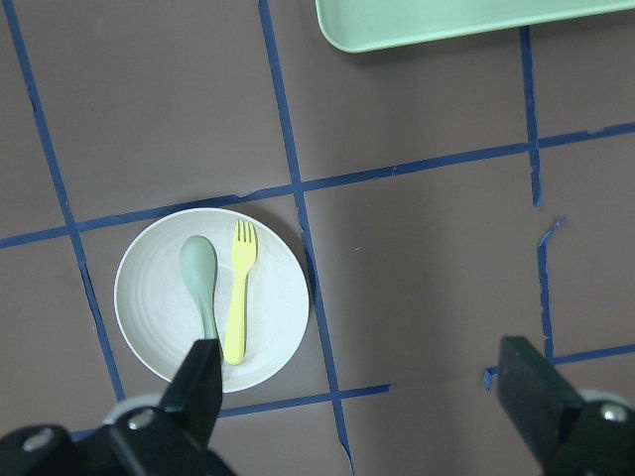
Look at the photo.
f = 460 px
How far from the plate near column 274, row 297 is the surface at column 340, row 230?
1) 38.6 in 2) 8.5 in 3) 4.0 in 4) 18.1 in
3
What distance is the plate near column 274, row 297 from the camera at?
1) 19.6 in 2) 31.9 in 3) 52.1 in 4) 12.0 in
1
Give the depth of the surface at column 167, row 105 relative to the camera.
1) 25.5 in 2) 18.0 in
2
